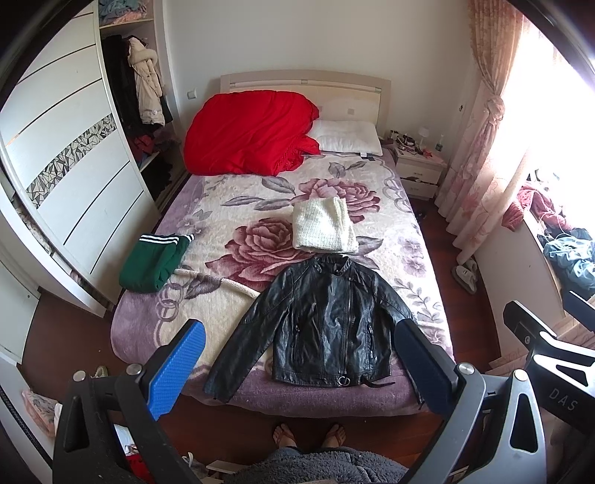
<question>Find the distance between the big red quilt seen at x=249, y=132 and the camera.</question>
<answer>roughly 117.2cm</answer>
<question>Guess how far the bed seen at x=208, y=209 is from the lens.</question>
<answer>roughly 107.5cm</answer>
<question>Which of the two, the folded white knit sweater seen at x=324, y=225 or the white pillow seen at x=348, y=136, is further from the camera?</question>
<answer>the white pillow</answer>
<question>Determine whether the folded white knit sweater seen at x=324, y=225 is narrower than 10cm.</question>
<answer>no</answer>
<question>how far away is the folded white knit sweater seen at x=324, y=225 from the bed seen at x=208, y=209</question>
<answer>roughly 59.4cm</answer>
